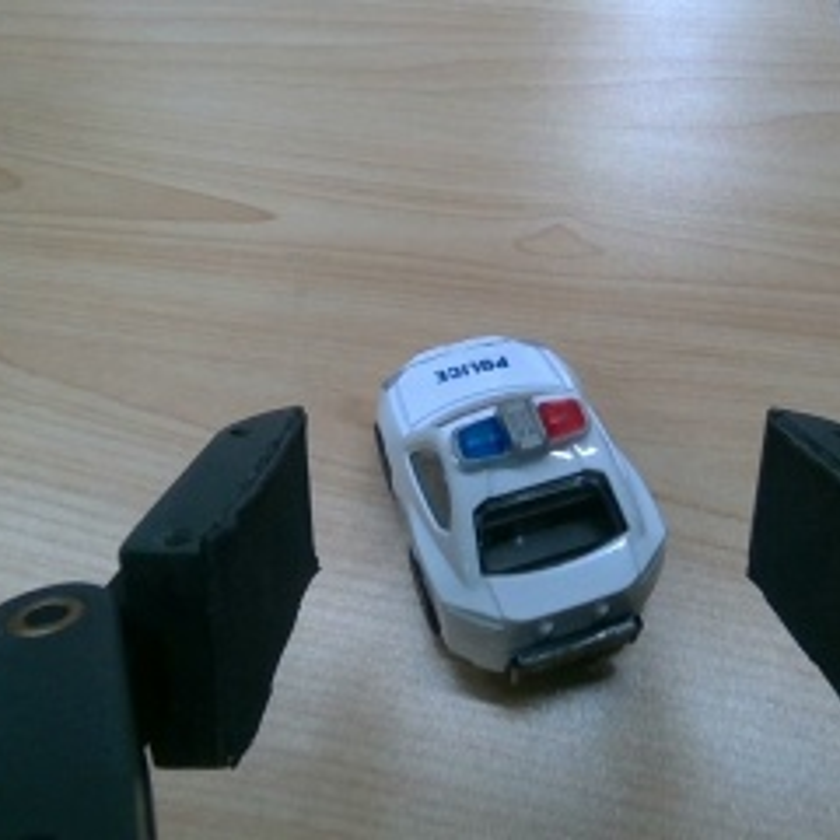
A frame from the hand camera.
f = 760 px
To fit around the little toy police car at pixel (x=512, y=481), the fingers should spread 3.8 cm.
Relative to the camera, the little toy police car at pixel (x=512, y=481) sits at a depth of 11.7 cm.
